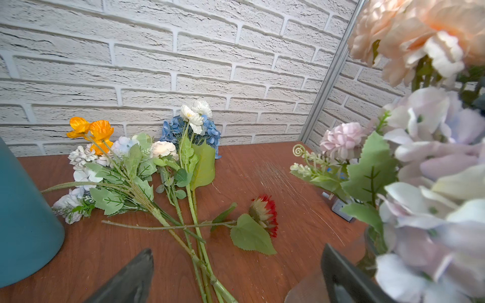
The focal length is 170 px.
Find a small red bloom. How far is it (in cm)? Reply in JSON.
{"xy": [264, 213], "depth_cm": 34.7}
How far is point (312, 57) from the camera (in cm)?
60.8
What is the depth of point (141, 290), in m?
0.08
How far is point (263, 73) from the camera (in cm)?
56.7
